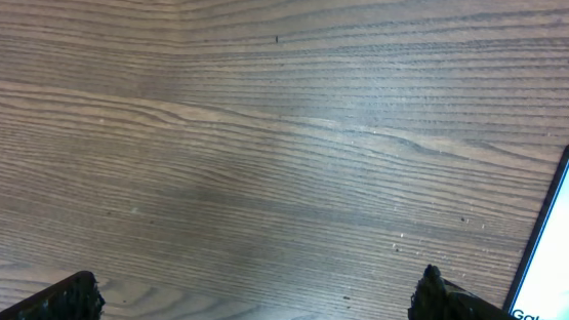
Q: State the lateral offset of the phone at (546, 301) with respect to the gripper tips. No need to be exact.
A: Right: 23 cm.
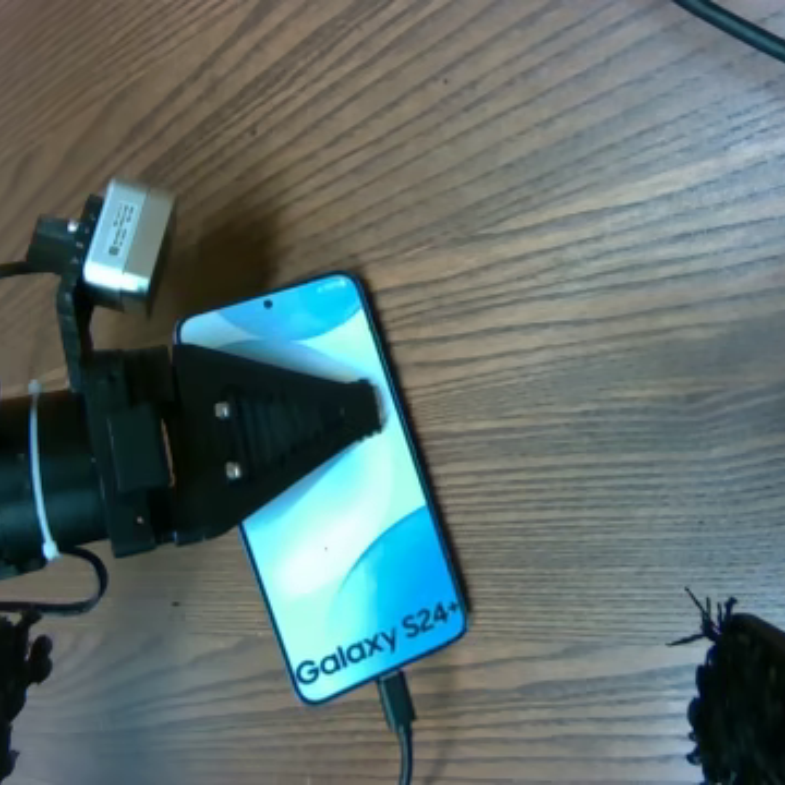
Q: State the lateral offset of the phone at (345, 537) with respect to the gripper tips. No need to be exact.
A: Left: 1 cm.
